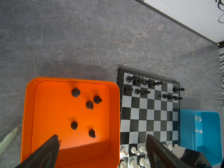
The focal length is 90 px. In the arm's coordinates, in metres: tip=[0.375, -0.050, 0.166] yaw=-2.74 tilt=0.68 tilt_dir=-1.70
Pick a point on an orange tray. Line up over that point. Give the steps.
Orange tray: pixel (50, 109)
Spot straight below the gripper: (78, 113)
Error right in the image ≈ -0.063 m
Error up in the image ≈ 0.015 m
Image right, in the arm's axes = (cos(yaw), sin(yaw)) = (cos(-2.74), sin(-2.74)) = (-0.920, -0.391)
Image up, in the arm's axes = (-sin(yaw), cos(yaw)) = (0.391, -0.920)
Move = error right * image right + error up * image up = -0.063 * (-0.920, -0.391) + 0.015 * (0.391, -0.920) = (0.064, 0.011) m
New position = tip + move = (0.375, -0.050) + (0.064, 0.011) = (0.439, -0.039) m
Length of the move = sqrt(0.064^2 + 0.011^2) = 0.065 m
Lined up before moving (within 0.02 m)? 0.065 >= 0.02, so no
